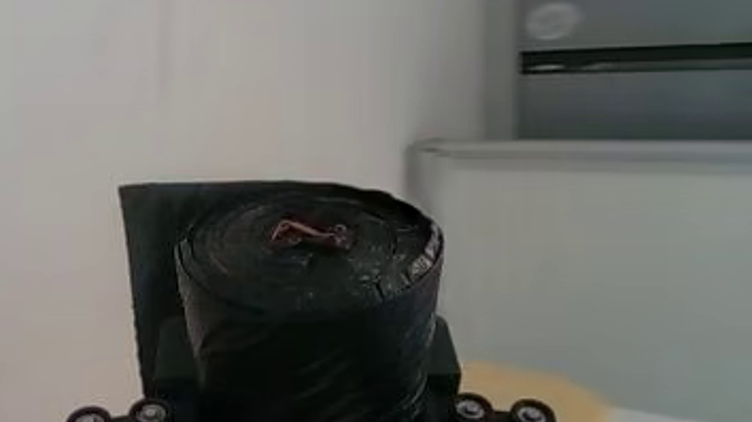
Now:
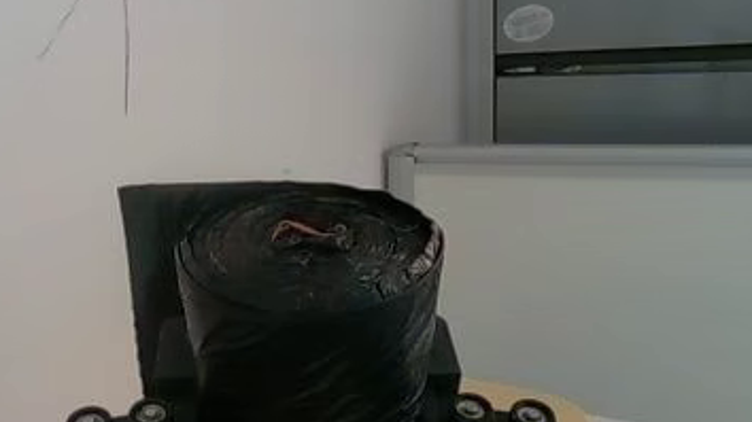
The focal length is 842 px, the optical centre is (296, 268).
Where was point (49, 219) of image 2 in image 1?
[85, 207]
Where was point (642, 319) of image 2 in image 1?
[662, 312]
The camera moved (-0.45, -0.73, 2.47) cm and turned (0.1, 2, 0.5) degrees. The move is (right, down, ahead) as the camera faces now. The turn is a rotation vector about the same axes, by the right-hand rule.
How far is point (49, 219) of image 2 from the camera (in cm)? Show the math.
Match in image 1: (85, 207)
Lens distortion: small
With the camera's turn undone = (85, 207) rotated by (-0.1, -2, -0.5) degrees = (53, 210)
Shift in y = 210 - 219 = -9 px, too small to triangulate
Estimated depth ~ 53.6 cm
